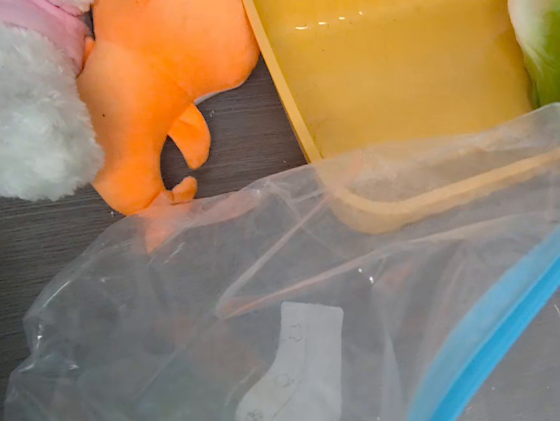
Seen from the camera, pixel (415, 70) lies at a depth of 41.0 cm.
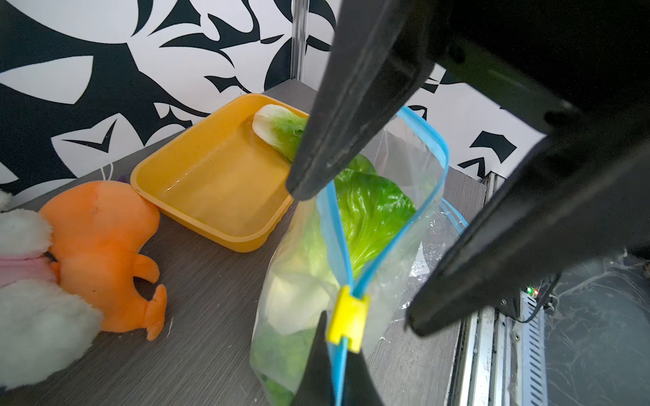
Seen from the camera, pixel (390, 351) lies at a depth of 34.8 cm.
